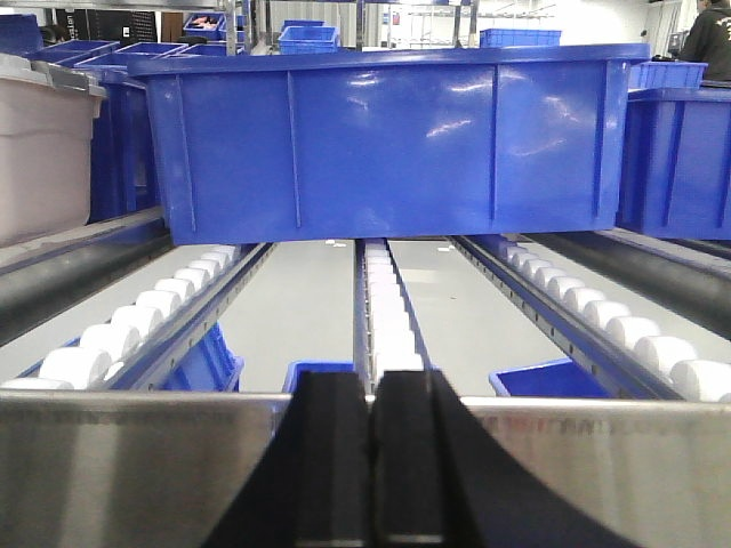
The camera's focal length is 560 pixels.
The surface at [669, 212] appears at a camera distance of 26 in.
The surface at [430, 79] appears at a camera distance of 20 in.
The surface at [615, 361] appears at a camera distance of 12 in.
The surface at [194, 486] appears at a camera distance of 7 in.
